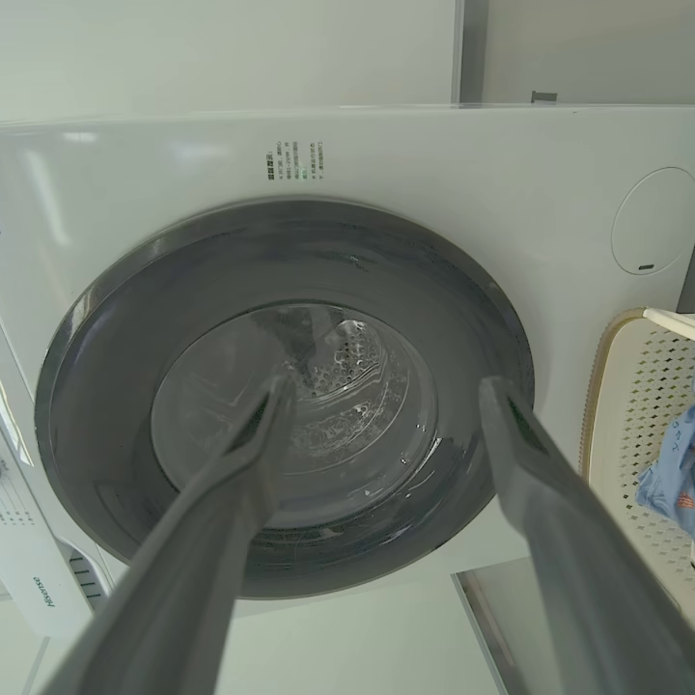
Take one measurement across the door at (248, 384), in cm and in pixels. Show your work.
True span ≈ 39.5 cm
Opposite edges: (59, 328), (473, 451)
Apparent span = sqrt((473 - 59)^2 + (451 - 328)^2) = 432 px
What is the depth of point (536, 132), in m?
0.386
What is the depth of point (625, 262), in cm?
45.9
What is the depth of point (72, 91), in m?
0.804
